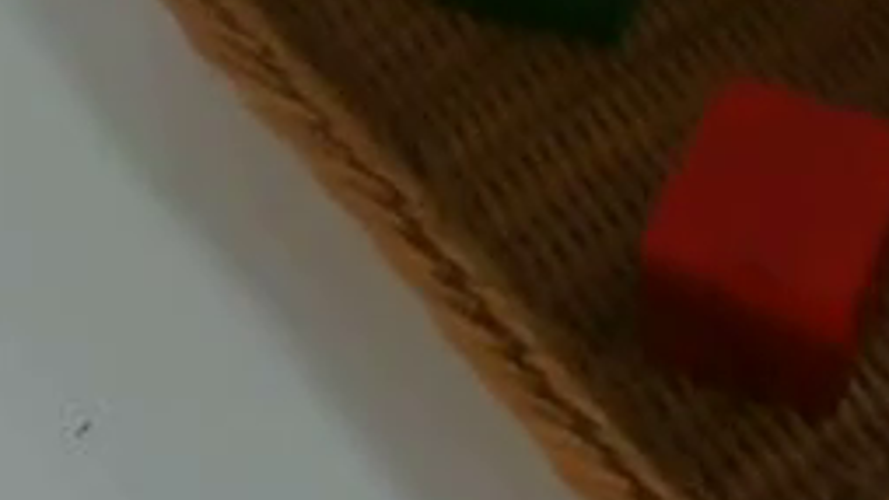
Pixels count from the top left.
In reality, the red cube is 5.1 cm wide.
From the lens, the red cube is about 46.3 cm away.
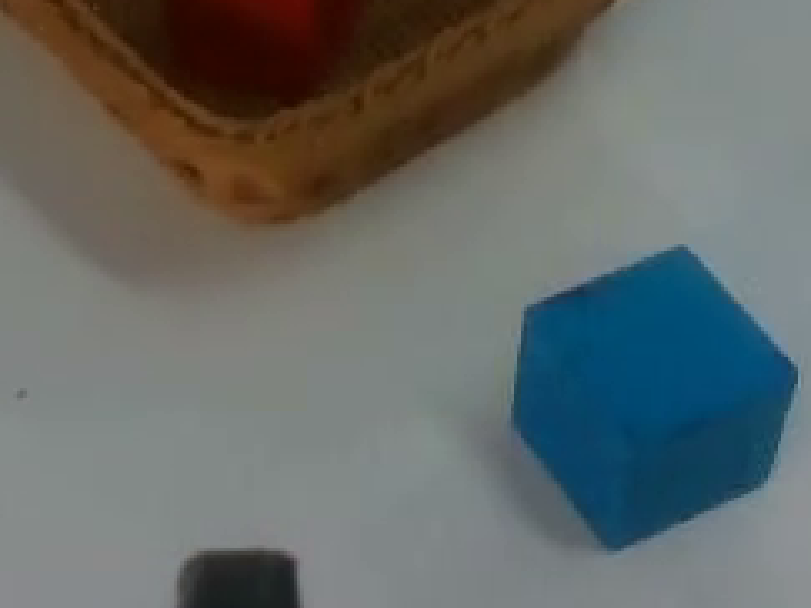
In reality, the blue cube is 6.9 cm wide.
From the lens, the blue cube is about 51.1 cm away.
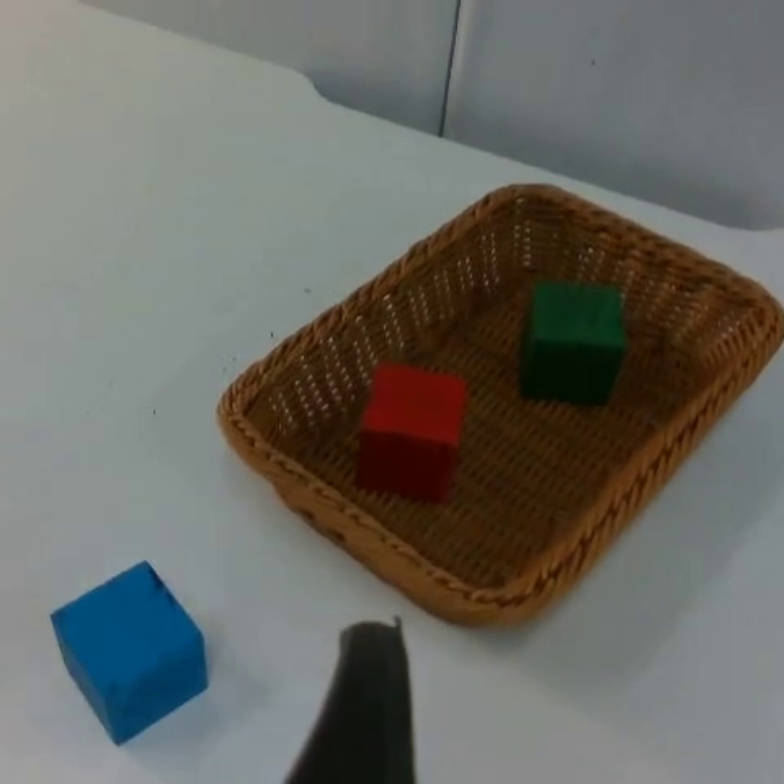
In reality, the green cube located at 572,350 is 5.5 cm wide.
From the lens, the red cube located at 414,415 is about 50.5 cm away.
